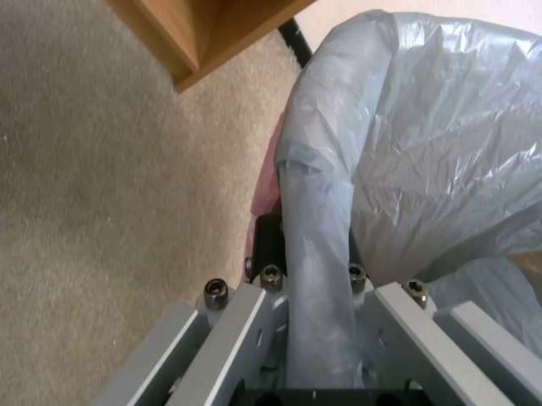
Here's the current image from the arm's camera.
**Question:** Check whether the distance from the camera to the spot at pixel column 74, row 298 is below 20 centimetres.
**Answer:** No

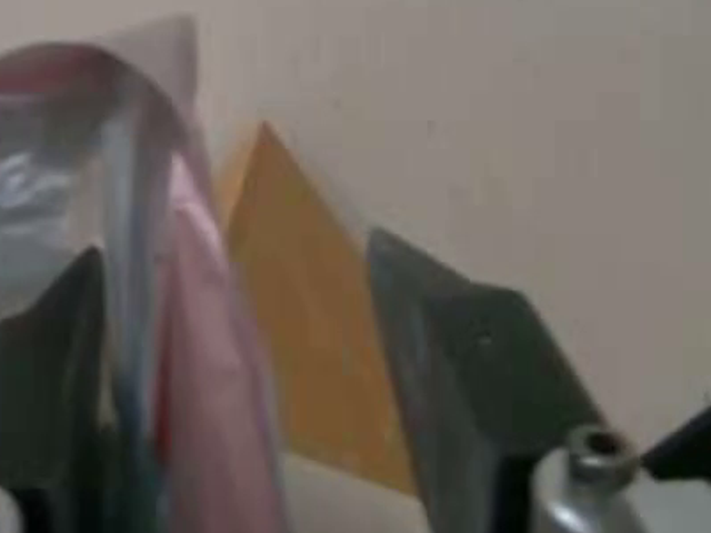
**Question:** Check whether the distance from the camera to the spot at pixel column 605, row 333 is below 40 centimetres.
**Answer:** No

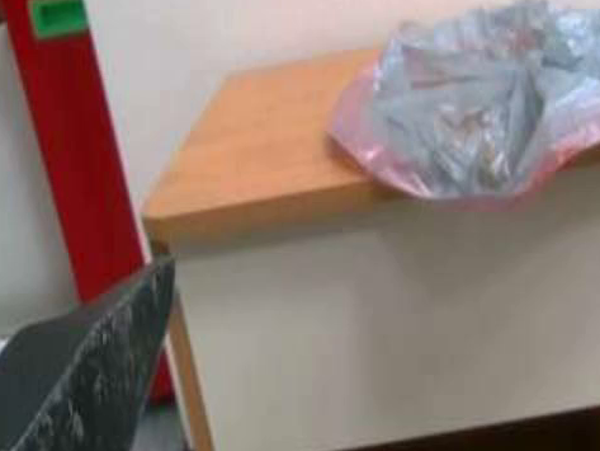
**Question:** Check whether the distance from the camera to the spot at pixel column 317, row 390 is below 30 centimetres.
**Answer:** No

